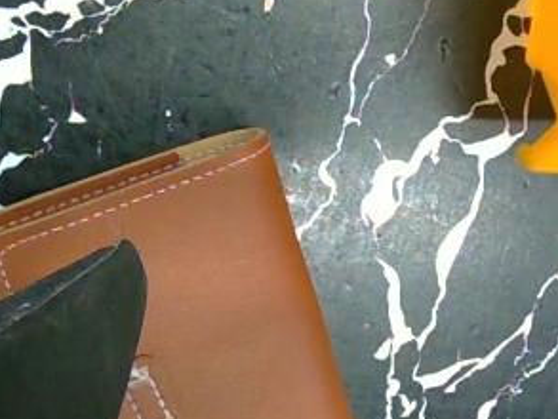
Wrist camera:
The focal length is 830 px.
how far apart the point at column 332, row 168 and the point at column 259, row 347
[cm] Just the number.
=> 5.2
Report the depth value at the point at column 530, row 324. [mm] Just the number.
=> 258
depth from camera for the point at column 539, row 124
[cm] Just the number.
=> 23.8
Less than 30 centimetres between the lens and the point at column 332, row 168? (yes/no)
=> Yes.
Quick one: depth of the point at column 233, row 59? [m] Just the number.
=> 0.215
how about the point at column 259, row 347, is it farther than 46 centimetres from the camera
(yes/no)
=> No.
